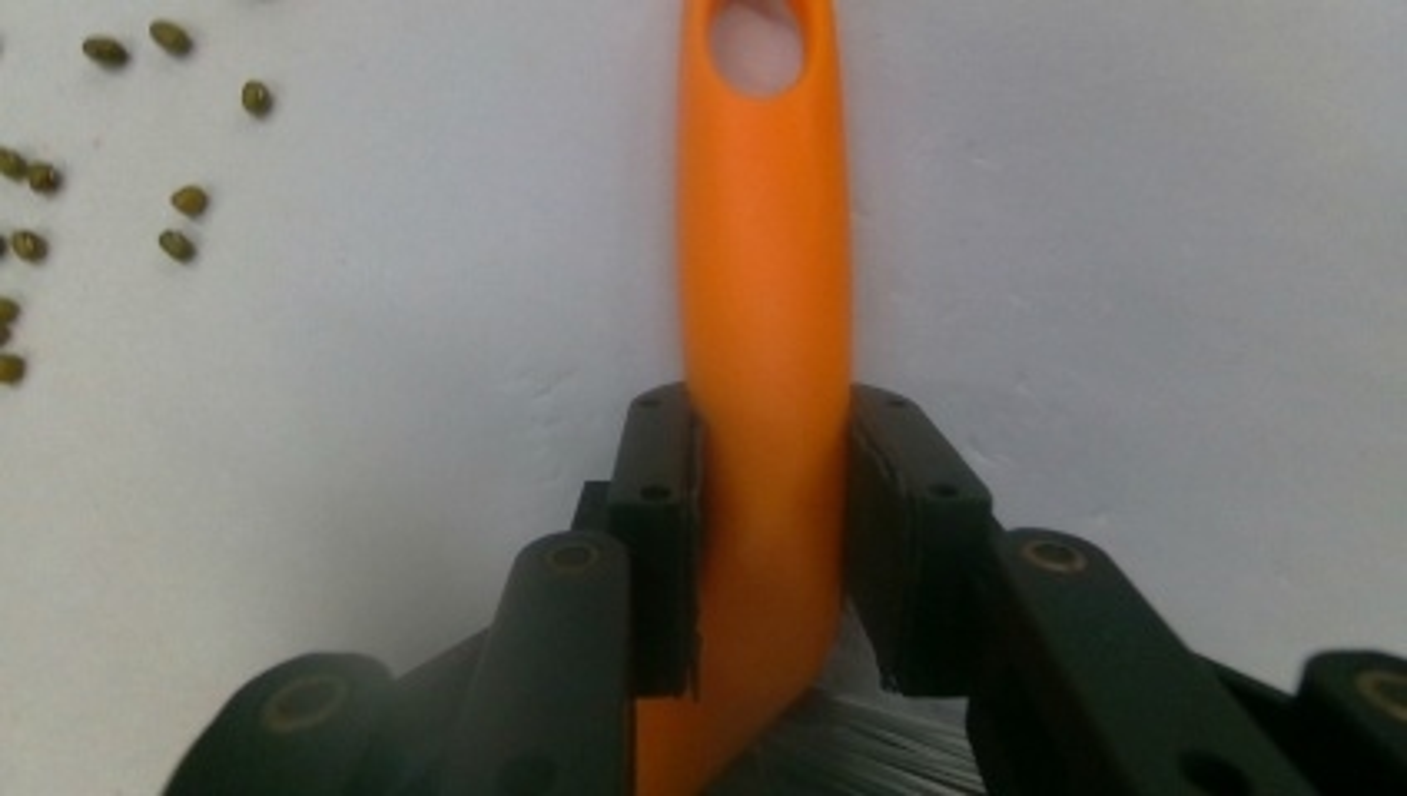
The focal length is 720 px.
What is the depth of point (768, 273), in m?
0.083
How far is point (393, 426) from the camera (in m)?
0.111
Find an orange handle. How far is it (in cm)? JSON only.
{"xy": [764, 210], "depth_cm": 8.3}
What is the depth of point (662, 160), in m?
0.114
